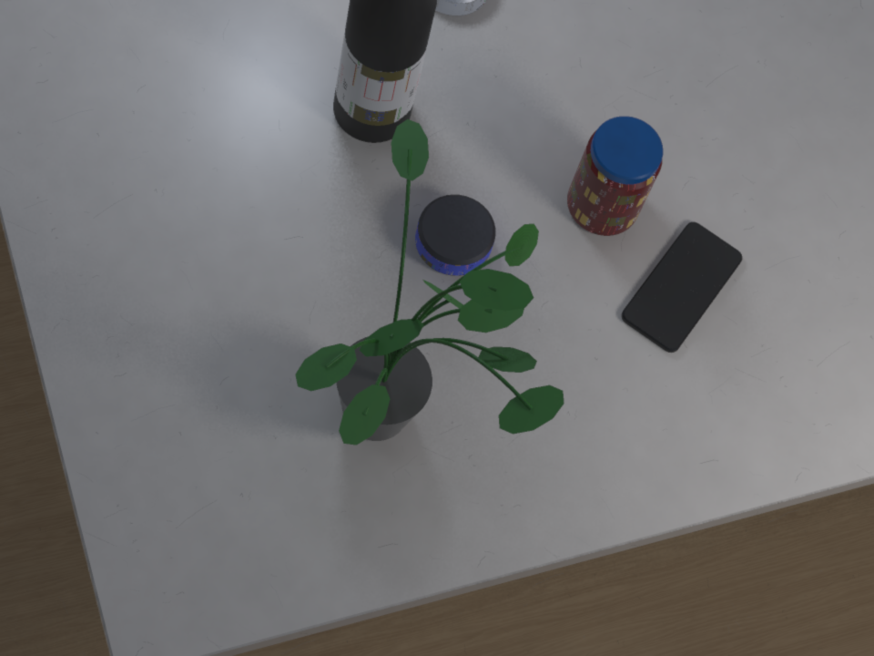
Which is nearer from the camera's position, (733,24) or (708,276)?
(708,276)

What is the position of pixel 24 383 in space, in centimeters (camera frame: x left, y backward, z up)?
(55.8, -274.3, -7.4)

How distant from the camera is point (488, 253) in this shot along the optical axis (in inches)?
86.36

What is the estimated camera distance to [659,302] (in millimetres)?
2217

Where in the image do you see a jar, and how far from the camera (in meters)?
(614, 176), 2.127 meters

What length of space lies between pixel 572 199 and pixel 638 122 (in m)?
0.13

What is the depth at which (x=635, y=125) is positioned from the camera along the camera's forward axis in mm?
2152

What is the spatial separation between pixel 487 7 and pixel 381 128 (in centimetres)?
22.6

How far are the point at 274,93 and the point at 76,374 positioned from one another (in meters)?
0.40

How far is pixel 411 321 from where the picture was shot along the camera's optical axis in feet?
6.25

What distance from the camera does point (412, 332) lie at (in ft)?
6.22

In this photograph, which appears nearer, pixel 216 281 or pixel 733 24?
pixel 216 281

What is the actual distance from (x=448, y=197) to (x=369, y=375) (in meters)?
0.26

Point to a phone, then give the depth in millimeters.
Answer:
[682, 287], 2228 millimeters

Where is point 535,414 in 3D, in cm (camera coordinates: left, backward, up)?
(-8.7, -178.8, -7.6)

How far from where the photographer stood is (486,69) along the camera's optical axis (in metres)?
2.31

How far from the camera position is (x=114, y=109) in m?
2.23

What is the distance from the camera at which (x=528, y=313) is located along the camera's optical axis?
2.20 m
